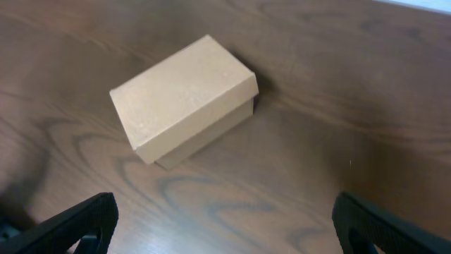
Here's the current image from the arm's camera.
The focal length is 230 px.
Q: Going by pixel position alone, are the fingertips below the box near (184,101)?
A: Yes
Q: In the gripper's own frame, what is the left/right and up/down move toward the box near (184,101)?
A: 57 millimeters to the left; 32 millimeters down
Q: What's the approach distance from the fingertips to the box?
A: Around 236 millimeters
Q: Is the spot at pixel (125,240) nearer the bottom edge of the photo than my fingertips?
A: Yes
